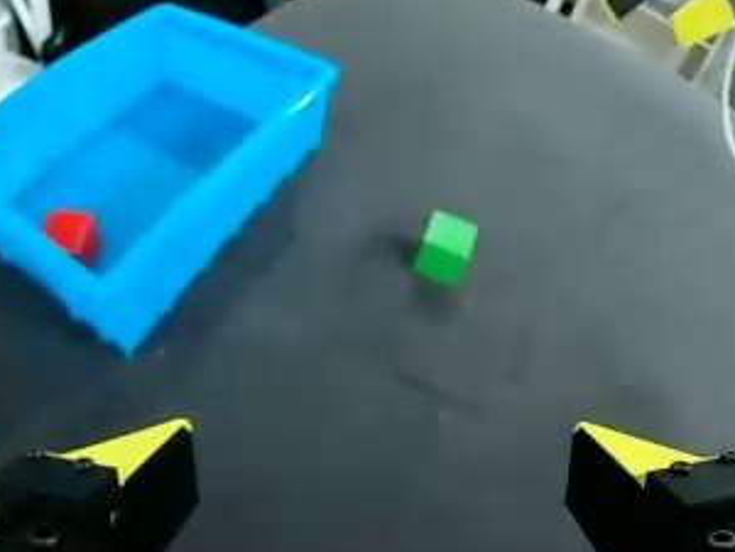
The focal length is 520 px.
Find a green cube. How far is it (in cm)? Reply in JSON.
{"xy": [449, 234], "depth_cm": 32.3}
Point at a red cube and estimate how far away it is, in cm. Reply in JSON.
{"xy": [74, 229], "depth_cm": 25.5}
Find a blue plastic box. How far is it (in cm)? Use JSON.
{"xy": [177, 118], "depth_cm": 37.8}
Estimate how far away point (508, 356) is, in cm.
30.6
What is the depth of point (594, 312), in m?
0.345
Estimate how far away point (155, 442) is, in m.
0.090
